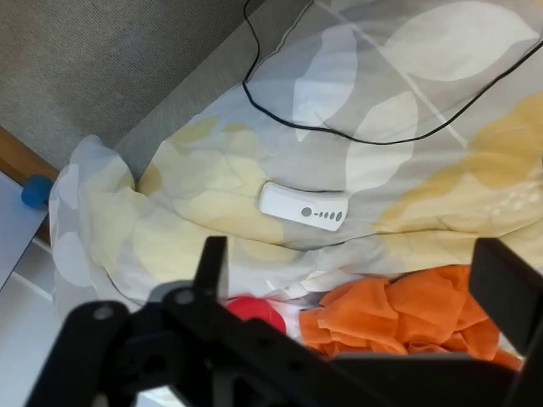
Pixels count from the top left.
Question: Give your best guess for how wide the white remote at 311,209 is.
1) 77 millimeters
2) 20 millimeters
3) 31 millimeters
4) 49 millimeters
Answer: 4

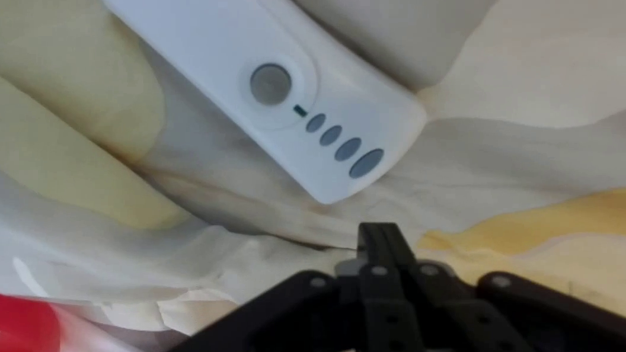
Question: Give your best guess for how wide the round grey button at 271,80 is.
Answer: 15 millimeters.

